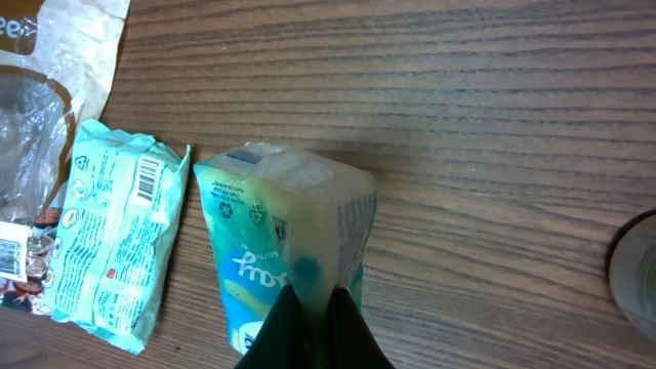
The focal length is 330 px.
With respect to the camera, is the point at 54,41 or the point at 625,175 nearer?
the point at 625,175

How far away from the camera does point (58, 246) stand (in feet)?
0.663

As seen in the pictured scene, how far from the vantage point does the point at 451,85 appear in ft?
0.577

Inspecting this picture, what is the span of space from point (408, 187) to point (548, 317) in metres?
0.100

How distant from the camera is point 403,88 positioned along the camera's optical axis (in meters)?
0.181

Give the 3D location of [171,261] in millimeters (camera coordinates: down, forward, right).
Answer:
(51, 215, -100)

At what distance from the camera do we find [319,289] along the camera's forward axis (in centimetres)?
8.2

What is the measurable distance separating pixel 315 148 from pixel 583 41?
0.146 meters

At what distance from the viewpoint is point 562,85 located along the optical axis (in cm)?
16.6

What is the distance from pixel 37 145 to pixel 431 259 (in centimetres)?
24.8

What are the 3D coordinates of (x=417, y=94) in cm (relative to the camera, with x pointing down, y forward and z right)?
(-4.8, 17.9, 5.0)

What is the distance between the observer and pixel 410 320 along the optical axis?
0.616 ft

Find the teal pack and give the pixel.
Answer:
(269, 219)

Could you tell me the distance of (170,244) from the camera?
8.00 inches

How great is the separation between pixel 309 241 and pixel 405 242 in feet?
0.377

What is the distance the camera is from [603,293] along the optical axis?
16.8 cm

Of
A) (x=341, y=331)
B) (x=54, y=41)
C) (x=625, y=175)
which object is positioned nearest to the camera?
(x=341, y=331)

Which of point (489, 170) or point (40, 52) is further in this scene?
point (40, 52)
